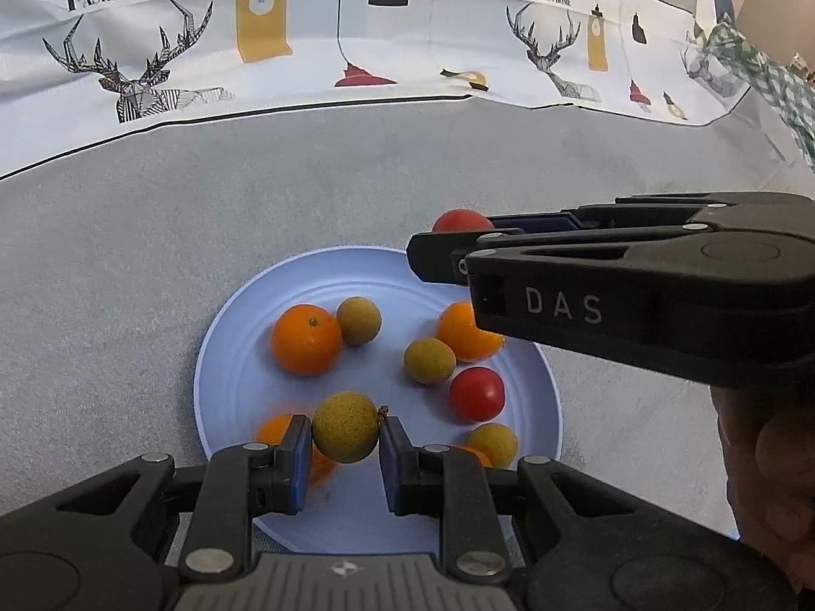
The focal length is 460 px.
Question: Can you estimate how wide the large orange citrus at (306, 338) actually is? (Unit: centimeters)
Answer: 3.9 cm

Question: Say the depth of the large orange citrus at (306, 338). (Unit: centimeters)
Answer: 24.1 cm

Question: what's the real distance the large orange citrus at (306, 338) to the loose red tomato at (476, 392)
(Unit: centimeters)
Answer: 9.7 cm

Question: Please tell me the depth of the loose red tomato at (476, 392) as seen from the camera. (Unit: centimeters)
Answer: 24.3 cm

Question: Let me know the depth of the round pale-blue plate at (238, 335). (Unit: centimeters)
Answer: 25.1 cm

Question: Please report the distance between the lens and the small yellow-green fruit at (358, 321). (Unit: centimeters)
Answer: 26.2 cm

